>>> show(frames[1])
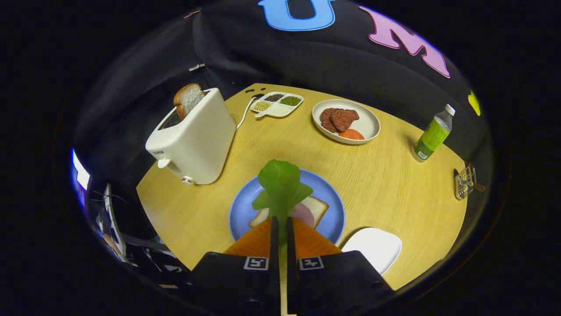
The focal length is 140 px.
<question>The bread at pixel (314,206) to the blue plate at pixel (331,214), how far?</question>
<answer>39 mm</answer>
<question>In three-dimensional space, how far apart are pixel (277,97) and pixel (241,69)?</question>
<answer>409 mm</answer>
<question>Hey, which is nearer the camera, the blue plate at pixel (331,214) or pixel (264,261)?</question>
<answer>pixel (264,261)</answer>
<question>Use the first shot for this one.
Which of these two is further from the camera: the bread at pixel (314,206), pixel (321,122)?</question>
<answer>pixel (321,122)</answer>
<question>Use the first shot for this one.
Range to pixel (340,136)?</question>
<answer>321 mm</answer>
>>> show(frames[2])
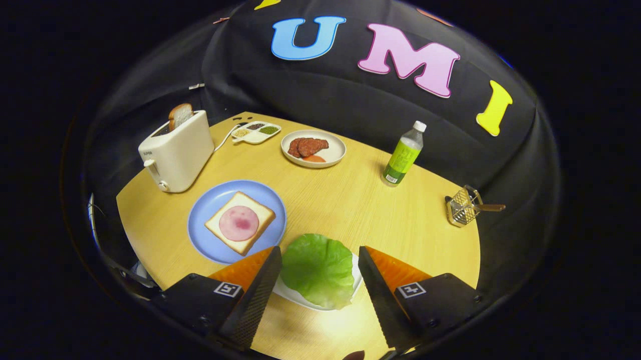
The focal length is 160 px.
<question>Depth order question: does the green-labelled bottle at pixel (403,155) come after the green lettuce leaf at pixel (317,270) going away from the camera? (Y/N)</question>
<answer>Y</answer>
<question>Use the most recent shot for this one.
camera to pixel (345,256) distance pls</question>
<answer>244 mm</answer>
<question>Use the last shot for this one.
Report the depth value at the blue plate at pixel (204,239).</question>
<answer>231 mm</answer>
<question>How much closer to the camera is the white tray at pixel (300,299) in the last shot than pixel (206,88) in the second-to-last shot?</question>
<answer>503 mm</answer>
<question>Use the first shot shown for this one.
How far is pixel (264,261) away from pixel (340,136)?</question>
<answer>328 mm</answer>
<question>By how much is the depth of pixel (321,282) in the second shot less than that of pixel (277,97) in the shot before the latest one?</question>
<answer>283 mm</answer>
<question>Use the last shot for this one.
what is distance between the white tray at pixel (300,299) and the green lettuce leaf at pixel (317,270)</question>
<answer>66 mm</answer>
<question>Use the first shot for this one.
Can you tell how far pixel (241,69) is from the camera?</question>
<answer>617 mm</answer>
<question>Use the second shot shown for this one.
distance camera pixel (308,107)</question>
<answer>619 mm</answer>
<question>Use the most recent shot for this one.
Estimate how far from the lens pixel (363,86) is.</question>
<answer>478 mm</answer>
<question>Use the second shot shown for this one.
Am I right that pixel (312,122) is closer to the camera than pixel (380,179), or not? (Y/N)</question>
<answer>N</answer>
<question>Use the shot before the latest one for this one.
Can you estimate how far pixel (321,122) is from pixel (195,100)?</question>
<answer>331 mm</answer>
